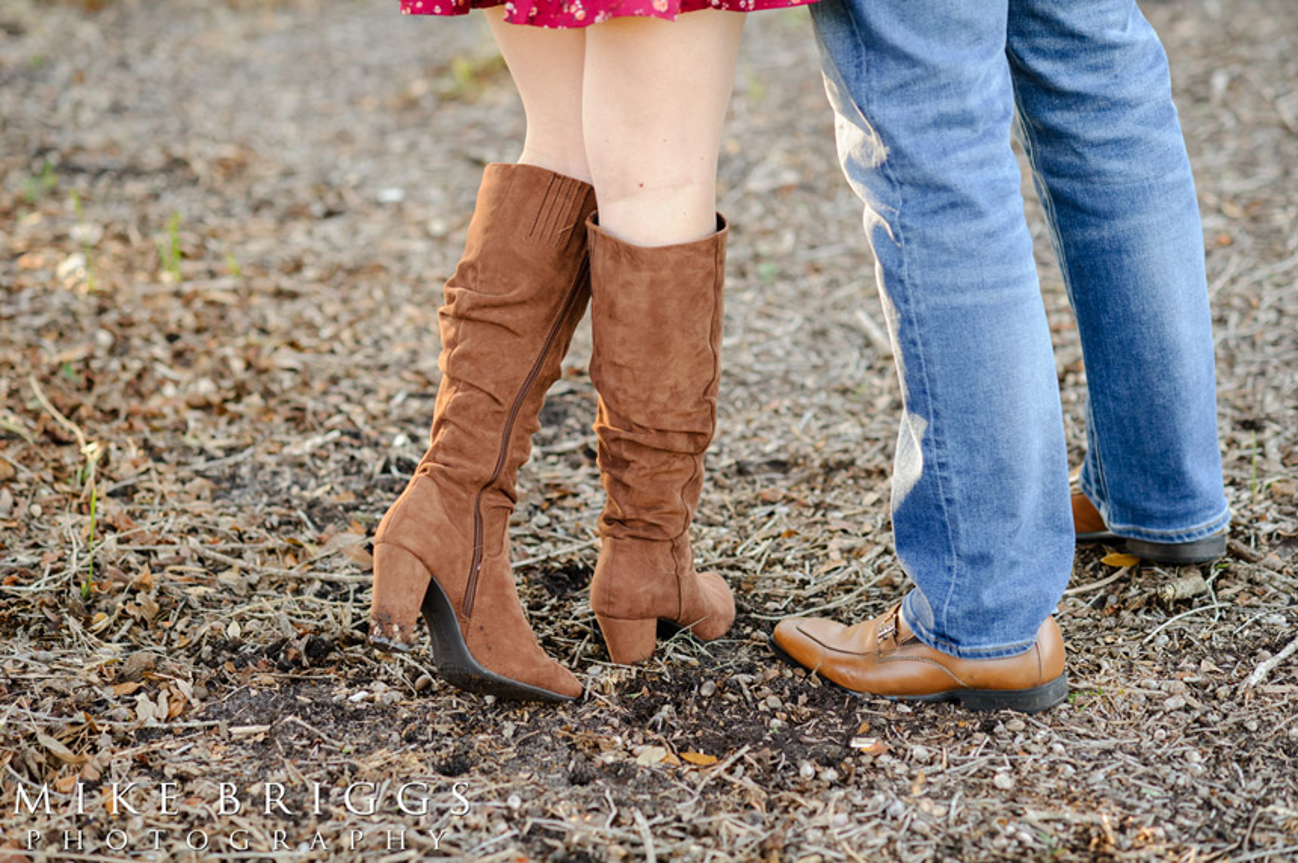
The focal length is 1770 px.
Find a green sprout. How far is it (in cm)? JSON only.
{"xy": [91, 551], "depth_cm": 182.6}
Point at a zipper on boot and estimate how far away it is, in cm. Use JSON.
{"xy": [509, 433], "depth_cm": 166.3}
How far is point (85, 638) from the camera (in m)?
1.76
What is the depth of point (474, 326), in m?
1.63
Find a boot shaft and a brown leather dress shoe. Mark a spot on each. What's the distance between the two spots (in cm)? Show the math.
Boot shaft: pixel (507, 322), depth ≈ 162.2 cm
Brown leather dress shoe: pixel (925, 666), depth ≈ 164.4 cm
Difference in the image plane ≈ 50.2 cm
Depth difference = 164.4 − 162.2 = 2.2 cm
Total distance = √(difference in the image plane² + depth difference²) = √(50.2² + 2.2²) = 50.2 cm
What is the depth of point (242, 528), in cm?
199.3
